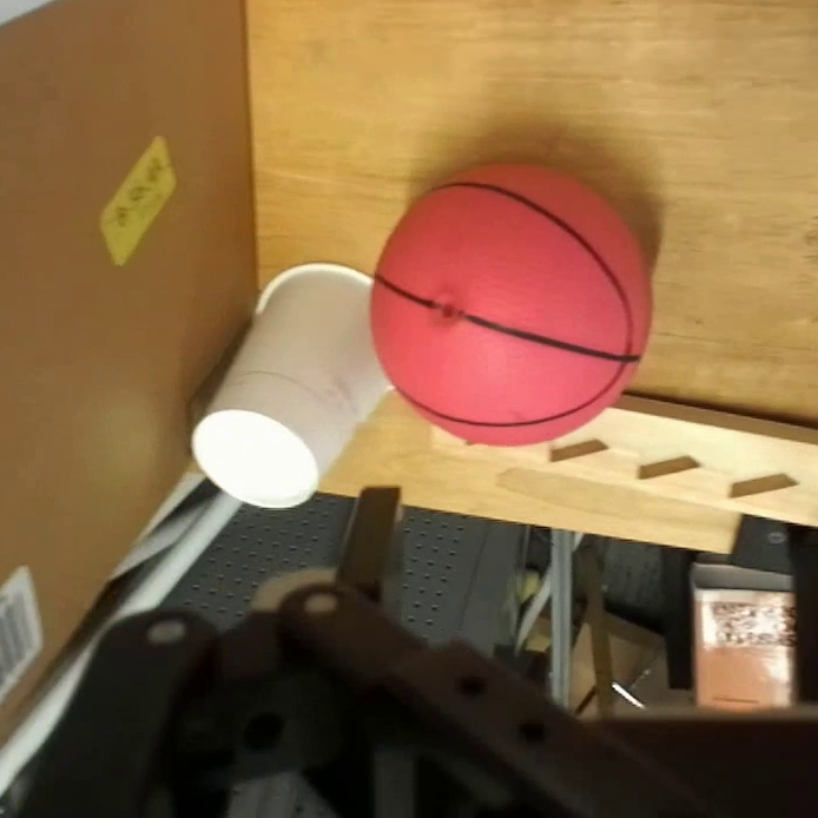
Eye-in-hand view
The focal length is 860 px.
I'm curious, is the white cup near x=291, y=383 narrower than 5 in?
Yep.
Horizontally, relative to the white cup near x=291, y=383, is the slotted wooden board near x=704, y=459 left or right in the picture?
right
